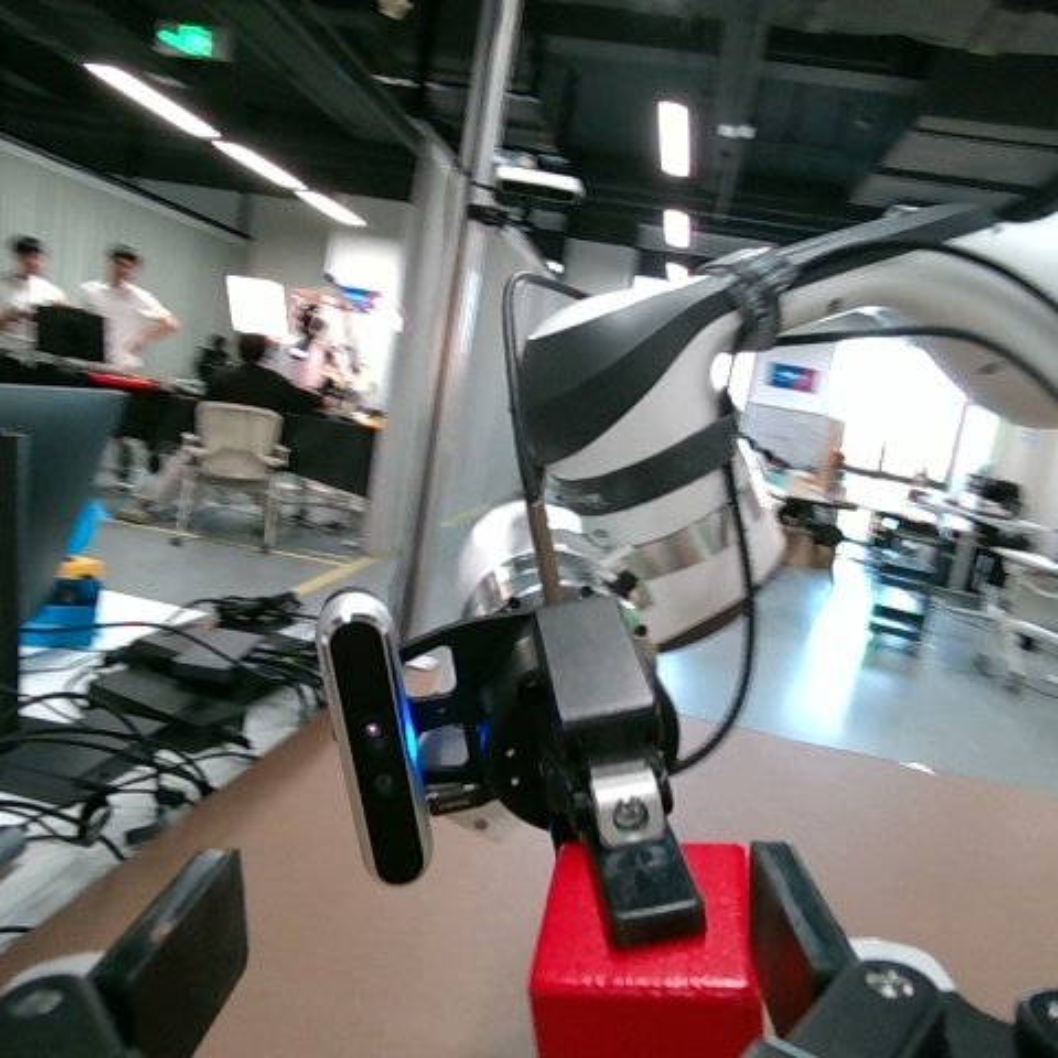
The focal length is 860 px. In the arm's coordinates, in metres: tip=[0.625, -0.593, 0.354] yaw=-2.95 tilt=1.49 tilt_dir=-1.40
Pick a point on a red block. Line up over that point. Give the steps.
Red block: pixel (644, 979)
Spot straight below the gripper: below the image
Offset right in the image: about 0.040 m
Offset up in the image: about 0.031 m
Image right, in the arm's axes = (cos(yaw), sin(yaw)) = (cos(-2.95), sin(-2.95)) = (-0.982, -0.190)
Image up, in the arm's axes = (-sin(yaw), cos(yaw)) = (0.190, -0.982)
Move = offset right * image right + offset up * image up = 0.040 * (-0.982, -0.190) + 0.031 * (0.190, -0.982) = (-0.033, -0.038) m
Goal = tip + move = (0.625, -0.593) + (-0.033, -0.038) = (0.592, -0.631) m
Length of the move = sqrt((-0.033)^2 + (-0.038)^2) = 0.050 m
Lined up before moving (within 0.02 m)? 0.050 >= 0.02, so no
